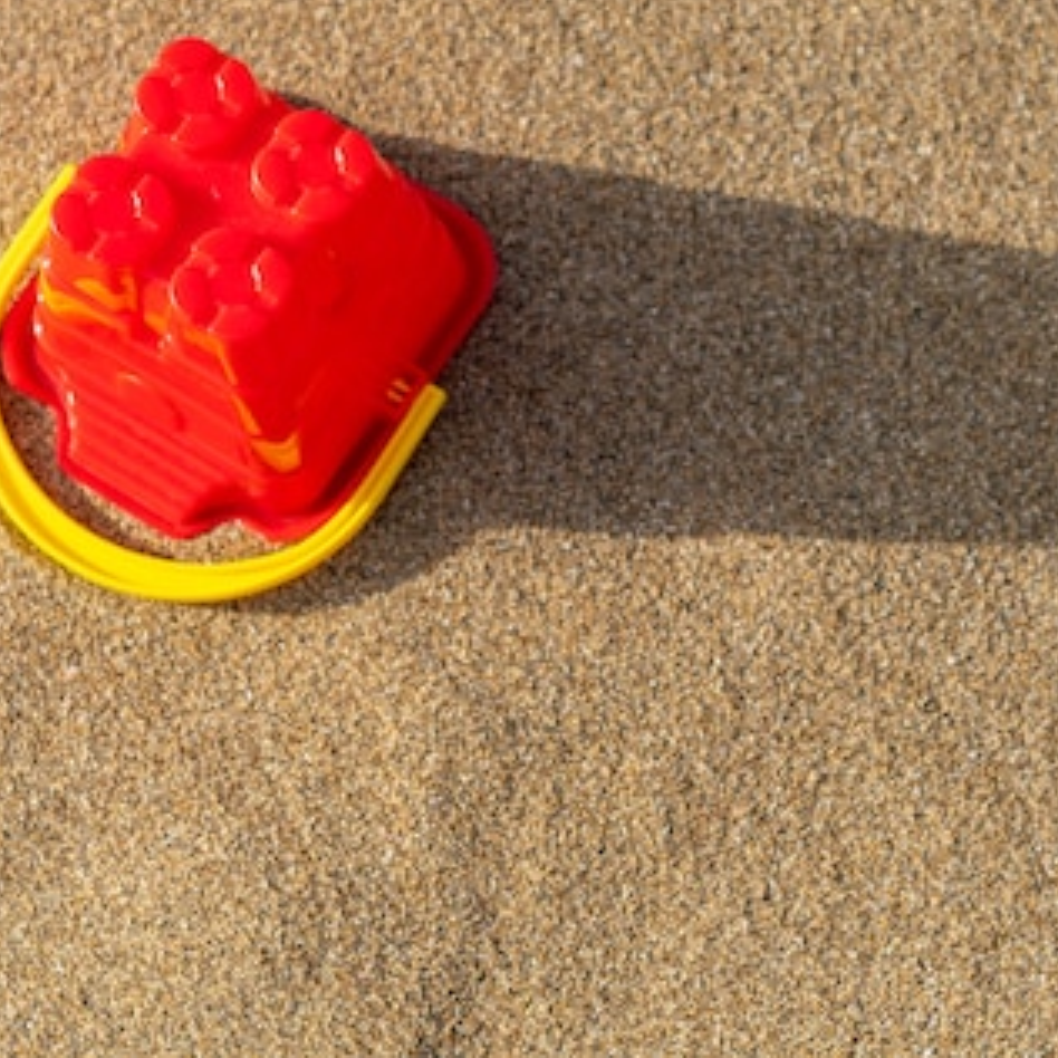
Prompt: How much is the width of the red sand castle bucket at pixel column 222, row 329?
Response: 17.8 centimeters

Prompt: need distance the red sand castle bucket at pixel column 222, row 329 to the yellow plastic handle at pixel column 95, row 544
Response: 14.7 centimeters

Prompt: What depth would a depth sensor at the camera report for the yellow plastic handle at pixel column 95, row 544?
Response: 111.9 centimeters

